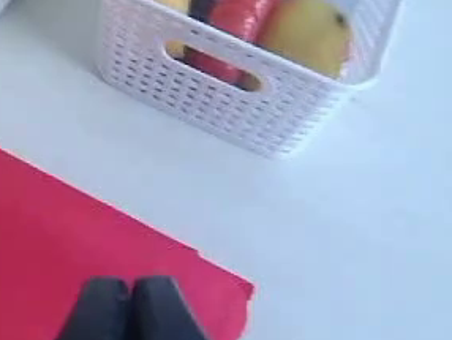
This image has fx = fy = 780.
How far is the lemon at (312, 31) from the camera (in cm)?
40.9
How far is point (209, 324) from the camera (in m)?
0.377
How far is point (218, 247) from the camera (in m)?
0.404
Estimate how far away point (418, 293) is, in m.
0.407
